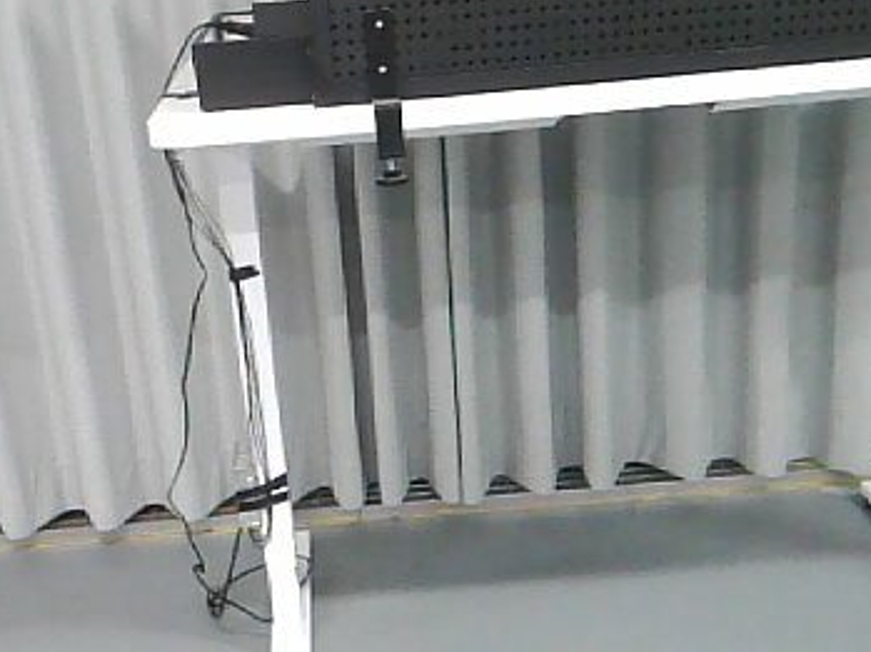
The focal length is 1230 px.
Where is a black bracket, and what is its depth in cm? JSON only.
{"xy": [378, 21], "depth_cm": 129.0}
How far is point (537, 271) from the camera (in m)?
2.103
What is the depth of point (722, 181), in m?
2.082
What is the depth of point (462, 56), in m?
1.309
